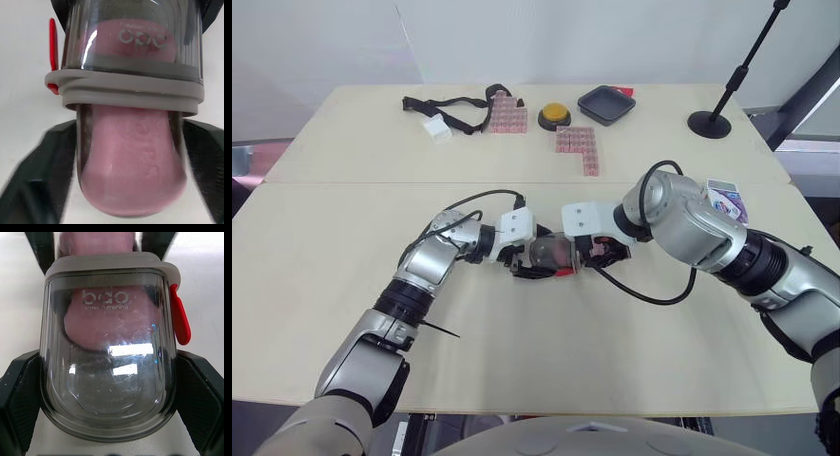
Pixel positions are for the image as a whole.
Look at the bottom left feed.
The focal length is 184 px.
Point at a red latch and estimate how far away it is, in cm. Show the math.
Location: (180, 323)
Edges: (170, 286), (186, 344)
Span in the image = √((186 − 170)² + (344 − 286)²) = 60 px
Physical span ≈ 3.2 cm
Depth = focal length × physical span ÷ span in the image = 184 × 3.2 ÷ 60 = 9.8 cm
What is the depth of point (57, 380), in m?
0.081
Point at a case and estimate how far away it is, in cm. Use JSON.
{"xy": [109, 372], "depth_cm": 8.0}
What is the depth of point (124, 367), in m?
0.079
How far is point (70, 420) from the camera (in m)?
0.077
